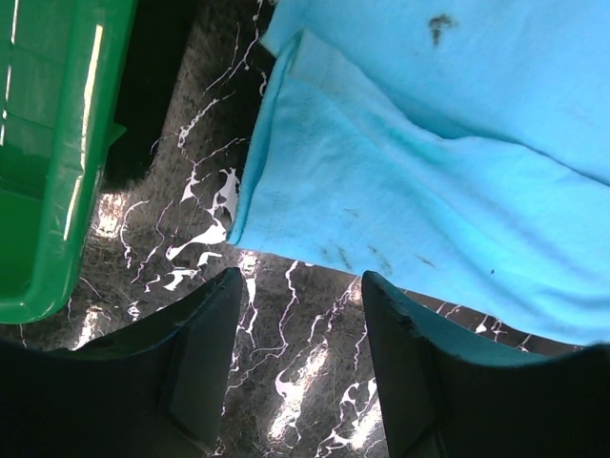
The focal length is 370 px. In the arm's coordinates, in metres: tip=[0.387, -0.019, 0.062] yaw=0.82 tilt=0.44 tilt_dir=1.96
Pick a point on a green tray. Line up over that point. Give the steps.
Green tray: at (58, 162)
Spot straight below the gripper: (284, 228)
Error right in the picture ≈ -0.071 m
Error up in the picture ≈ 0.056 m
Picture right, in the arm's axes = (cos(yaw), sin(yaw)) = (cos(0.82), sin(0.82)) = (0.682, 0.731)
Picture up, in the arm's axes = (-sin(yaw), cos(yaw)) = (-0.731, 0.682)
Move = error right * picture right + error up * picture up = -0.071 * (0.682, 0.731) + 0.056 * (-0.731, 0.682) = (-0.089, -0.014) m
Goal = tip + move = (0.387, -0.019) + (-0.089, -0.014) = (0.298, -0.033) m
Distance to move = sqrt((-0.089)^2 + (-0.014)^2) = 0.090 m
Lined up to begin with (within 0.02 m)? 0.090 >= 0.02, so no
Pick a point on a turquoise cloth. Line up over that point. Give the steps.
Turquoise cloth: at (431, 140)
Spot straight below the gripper: (284, 228)
Error right in the picture ≈ 0.071 m
Error up in the picture ≈ 0.044 m
Picture right, in the arm's axes = (cos(yaw), sin(yaw)) = (cos(0.82), sin(0.82)) = (0.682, 0.731)
Picture up, in the arm's axes = (-sin(yaw), cos(yaw)) = (-0.731, 0.682)
Move = error right * picture right + error up * picture up = 0.071 * (0.682, 0.731) + 0.044 * (-0.731, 0.682) = (0.016, 0.082) m
Goal = tip + move = (0.387, -0.019) + (0.016, 0.082) = (0.403, 0.063) m
Distance to move = sqrt(0.016^2 + 0.082^2) = 0.084 m
Lined up to begin with (within 0.02 m)? 0.084 >= 0.02, so no
